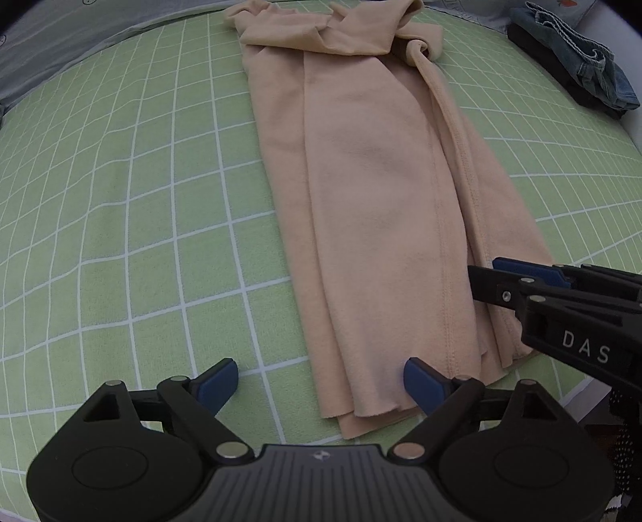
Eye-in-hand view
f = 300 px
Query: Camera distance of point column 91, row 242 in millimeters?
Result: 168 millimetres.
Query: Camera distance of point column 434, row 322 in millimeters?
Result: 157 millimetres.
Query: Camera distance of point column 200, row 465 in millimeters?
Result: 53 millimetres.
Query: Camera distance of point column 77, row 419 in millimeters?
Result: 59 millimetres.
